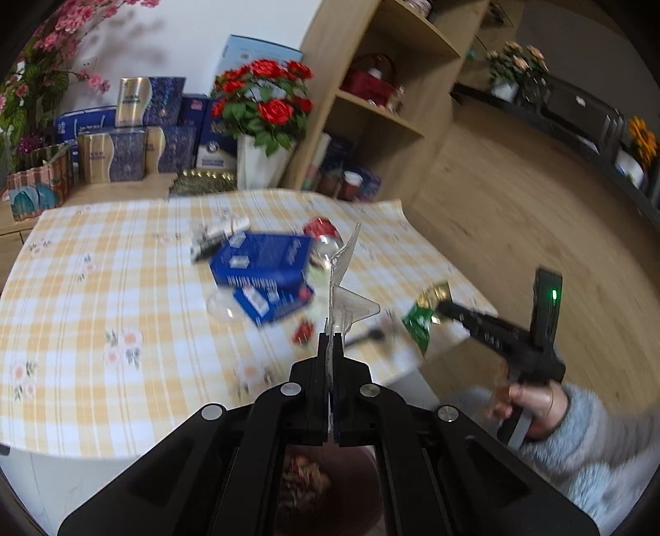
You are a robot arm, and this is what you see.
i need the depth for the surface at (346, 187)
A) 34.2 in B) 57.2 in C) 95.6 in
A)
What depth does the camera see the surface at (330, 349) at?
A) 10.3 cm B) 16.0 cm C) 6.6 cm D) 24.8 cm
A)
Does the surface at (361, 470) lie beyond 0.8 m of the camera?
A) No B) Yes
A)
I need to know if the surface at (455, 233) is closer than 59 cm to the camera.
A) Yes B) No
B)
